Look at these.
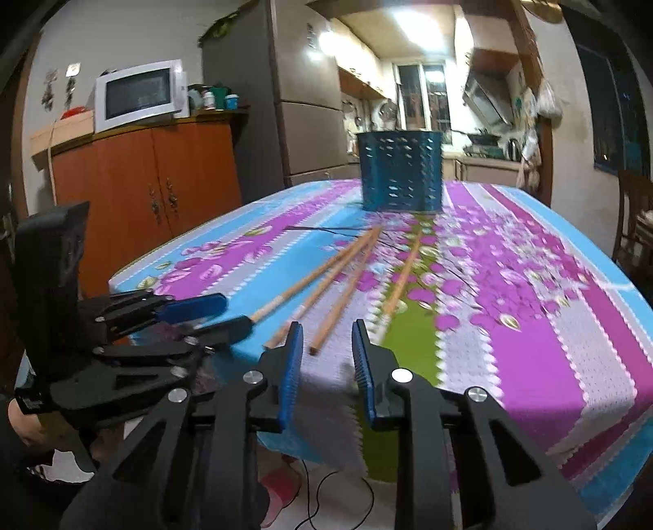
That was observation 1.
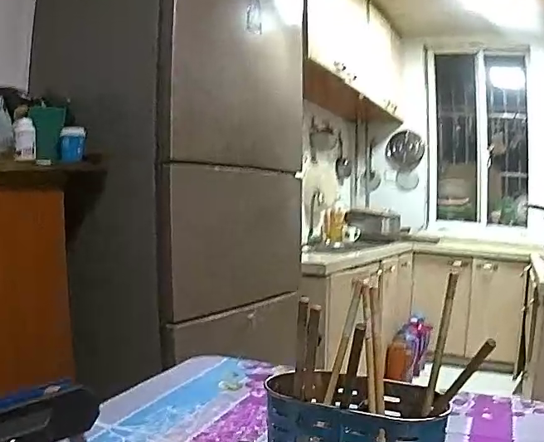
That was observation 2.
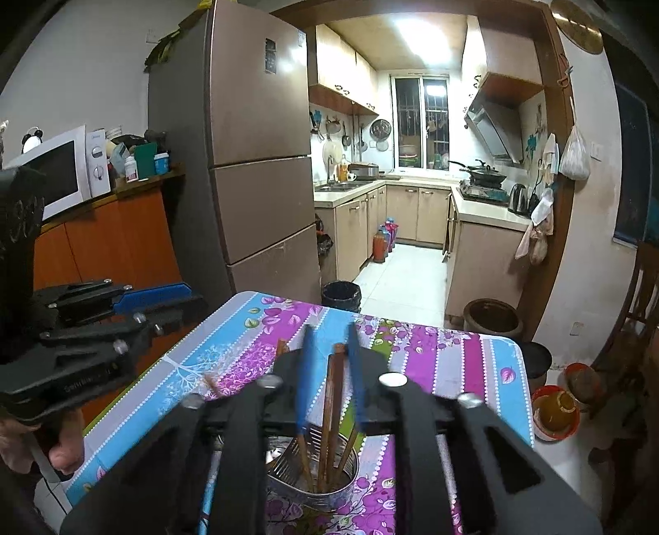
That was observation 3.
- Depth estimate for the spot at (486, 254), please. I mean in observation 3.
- 1314 mm.
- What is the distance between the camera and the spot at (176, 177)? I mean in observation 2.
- 1071 mm.
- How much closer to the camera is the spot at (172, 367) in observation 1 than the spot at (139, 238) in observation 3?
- 612 mm.
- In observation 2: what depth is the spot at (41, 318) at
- 1048 mm.
